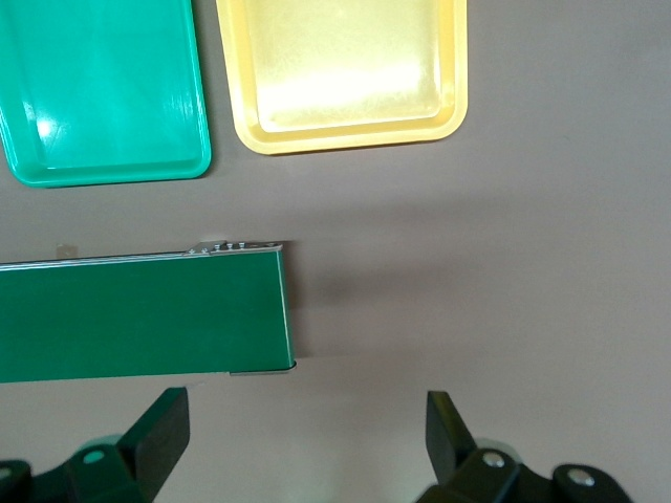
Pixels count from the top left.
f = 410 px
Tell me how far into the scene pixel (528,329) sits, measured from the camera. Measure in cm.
About 54.6 cm.

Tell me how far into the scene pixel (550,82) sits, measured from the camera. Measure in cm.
About 46.6 cm.

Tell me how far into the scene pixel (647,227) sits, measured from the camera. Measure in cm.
About 50.4 cm.

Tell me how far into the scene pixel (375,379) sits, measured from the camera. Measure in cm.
About 57.5 cm.

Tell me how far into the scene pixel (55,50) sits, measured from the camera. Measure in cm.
About 47.7 cm.

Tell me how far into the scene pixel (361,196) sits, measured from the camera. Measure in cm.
About 50.9 cm.

